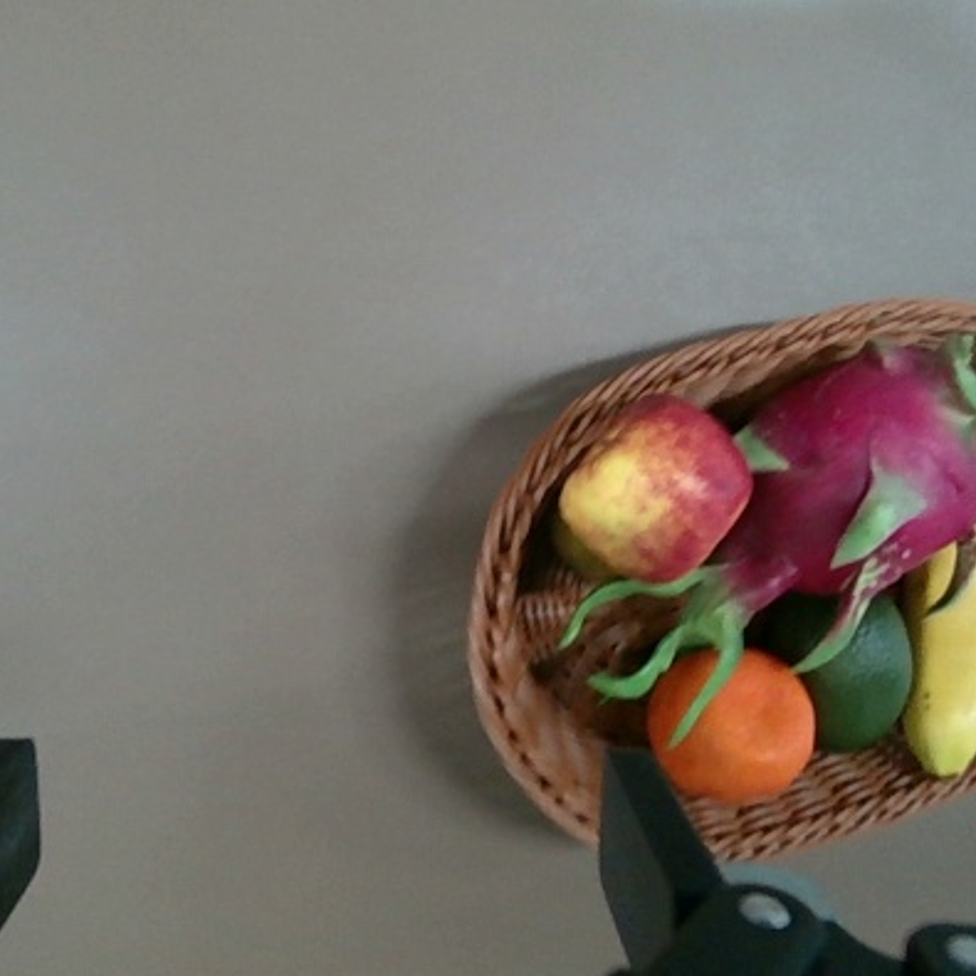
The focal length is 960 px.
**If a robot that mixes up left and right were told to grab the one on the left in this view, which of the apple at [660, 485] or the banana would it grab?**
The banana.

**Someone told to hand over the right one of the apple and the banana, as seen in this photo, gives the apple. Was that wrong?**
Yes.

